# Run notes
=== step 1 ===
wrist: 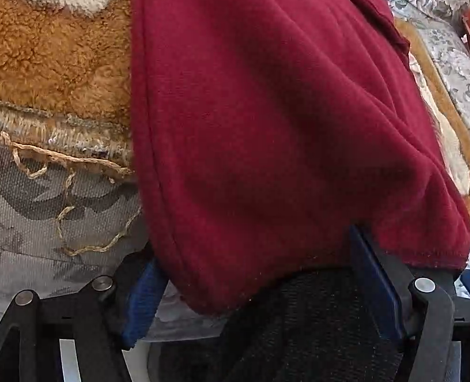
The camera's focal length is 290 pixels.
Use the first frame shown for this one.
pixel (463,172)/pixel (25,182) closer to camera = pixel (25,182)
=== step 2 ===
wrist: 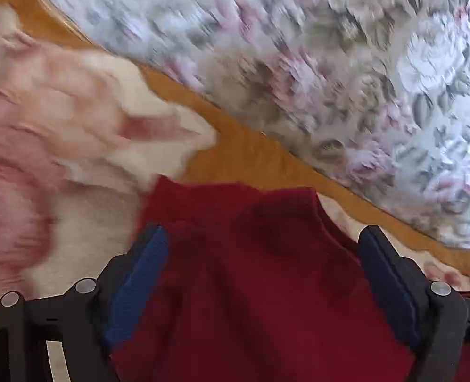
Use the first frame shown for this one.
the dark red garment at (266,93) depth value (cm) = 9.9
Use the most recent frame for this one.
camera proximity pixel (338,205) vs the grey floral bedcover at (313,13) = grey floral bedcover at (313,13)
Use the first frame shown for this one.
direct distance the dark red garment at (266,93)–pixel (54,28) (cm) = 7.9
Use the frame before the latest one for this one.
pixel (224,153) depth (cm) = 9.4
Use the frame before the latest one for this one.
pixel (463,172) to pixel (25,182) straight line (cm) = 51.8
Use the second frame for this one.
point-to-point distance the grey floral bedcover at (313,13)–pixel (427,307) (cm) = 35.9
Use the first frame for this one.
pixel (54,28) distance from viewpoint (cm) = 7.0
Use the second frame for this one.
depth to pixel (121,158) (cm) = 24.8
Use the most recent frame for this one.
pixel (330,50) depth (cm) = 32.5
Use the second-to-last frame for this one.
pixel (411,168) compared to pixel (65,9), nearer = pixel (65,9)
